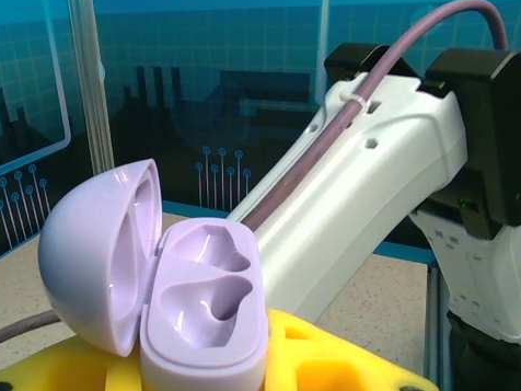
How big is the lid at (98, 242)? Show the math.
Physical span ≈ 2.8 cm
Edge pixels: (79, 335), (114, 169)
Apparent span = √((114 - 79)² + (335 - 169)²) = 170 px
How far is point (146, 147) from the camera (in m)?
0.971
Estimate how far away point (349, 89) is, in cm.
21.1
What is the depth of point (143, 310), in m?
0.067
